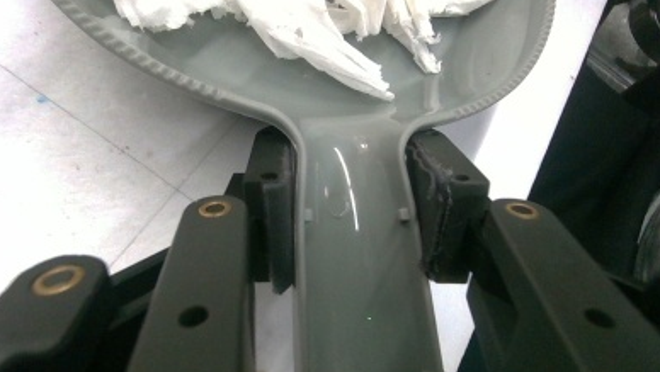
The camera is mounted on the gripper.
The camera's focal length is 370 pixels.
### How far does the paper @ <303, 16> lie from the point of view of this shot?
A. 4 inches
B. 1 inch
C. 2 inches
A

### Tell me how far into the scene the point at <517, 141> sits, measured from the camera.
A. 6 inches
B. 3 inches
A

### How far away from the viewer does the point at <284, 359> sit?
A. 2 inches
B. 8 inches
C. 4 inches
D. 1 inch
C

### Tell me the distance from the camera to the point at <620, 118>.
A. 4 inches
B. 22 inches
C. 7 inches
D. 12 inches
D

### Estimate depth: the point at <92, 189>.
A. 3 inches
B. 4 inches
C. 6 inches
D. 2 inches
B

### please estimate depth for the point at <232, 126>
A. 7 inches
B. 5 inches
B

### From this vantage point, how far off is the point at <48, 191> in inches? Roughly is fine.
4 inches

